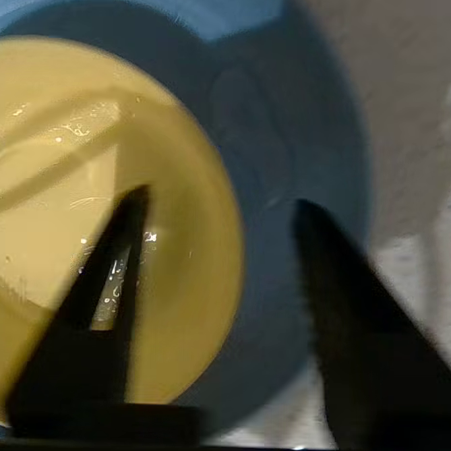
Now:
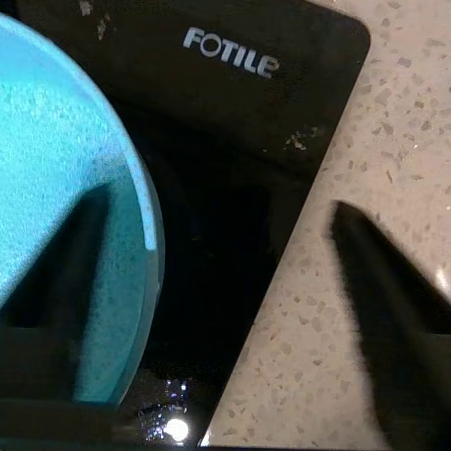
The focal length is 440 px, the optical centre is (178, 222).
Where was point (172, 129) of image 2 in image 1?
out of view
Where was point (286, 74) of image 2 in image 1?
out of view
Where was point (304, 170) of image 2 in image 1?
out of view
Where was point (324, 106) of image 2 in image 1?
out of view
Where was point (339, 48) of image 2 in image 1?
out of view
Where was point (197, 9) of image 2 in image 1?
out of view
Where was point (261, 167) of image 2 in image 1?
out of view
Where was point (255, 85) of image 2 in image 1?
out of view
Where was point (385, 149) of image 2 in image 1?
out of view
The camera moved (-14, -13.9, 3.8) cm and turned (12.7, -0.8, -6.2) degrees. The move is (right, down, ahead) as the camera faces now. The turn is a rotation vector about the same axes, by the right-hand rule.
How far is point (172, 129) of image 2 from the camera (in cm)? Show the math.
Match in image 1: out of view, so can't triangulate
Depth ~ 14.8 cm
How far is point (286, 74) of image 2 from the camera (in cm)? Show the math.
Match in image 1: out of view, so can't triangulate
Depth ~ 14.3 cm
